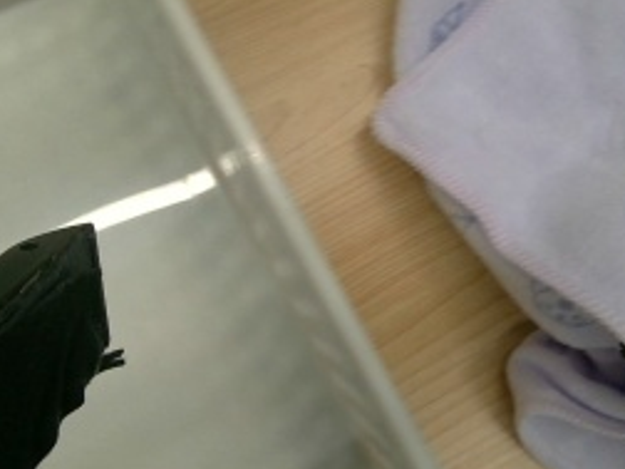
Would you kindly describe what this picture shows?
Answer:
A black gripper part is over a translucent container on a light wooden surface, with pale lavender cloths lying beside it.
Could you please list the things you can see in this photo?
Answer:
Pale cloths, a translucent container, a wooden surface, a black gripper part
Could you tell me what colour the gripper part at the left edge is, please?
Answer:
Black
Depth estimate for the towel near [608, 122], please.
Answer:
7.7 inches
